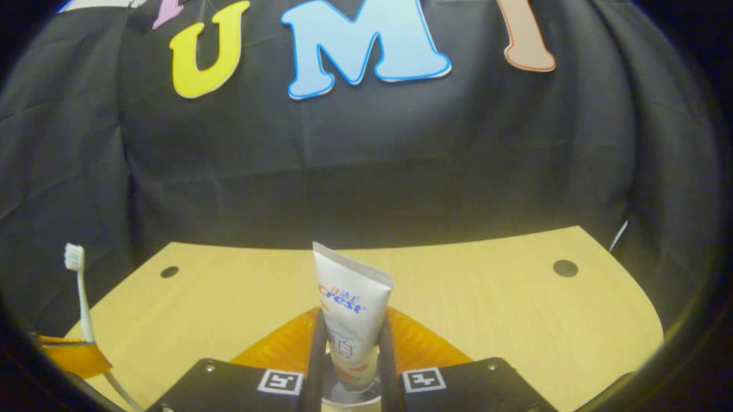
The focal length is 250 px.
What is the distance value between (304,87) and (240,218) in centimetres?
42.0

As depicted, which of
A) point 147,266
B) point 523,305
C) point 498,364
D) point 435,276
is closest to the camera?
point 498,364

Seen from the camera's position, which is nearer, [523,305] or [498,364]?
[498,364]

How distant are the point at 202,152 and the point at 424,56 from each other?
621 mm

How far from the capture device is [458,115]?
1.467ft

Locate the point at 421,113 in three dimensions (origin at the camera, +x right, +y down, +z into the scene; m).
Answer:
(0.113, -0.209, 0.462)

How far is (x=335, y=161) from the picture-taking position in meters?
0.530

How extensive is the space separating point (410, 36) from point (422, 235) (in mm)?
501

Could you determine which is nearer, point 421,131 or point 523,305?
point 523,305

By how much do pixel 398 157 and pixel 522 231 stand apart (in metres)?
0.361

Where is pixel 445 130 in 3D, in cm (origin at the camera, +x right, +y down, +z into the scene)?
(16.0, -17.1, 46.6)

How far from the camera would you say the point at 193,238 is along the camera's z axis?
0.682m

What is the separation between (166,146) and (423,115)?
2.488 feet

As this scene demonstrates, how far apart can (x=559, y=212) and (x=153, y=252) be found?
142.6 centimetres

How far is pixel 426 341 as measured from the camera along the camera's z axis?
3.90 inches

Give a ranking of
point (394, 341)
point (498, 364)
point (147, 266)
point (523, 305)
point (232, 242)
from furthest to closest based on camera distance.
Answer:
point (232, 242)
point (147, 266)
point (523, 305)
point (394, 341)
point (498, 364)

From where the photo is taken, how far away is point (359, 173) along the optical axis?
530 millimetres

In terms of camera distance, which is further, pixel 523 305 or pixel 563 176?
pixel 563 176

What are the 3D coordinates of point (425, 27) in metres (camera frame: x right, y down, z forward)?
(0.133, -0.421, 0.384)

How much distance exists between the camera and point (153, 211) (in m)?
0.687

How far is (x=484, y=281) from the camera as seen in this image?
362 mm

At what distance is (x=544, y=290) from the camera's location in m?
0.303

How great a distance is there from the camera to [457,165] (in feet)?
1.603
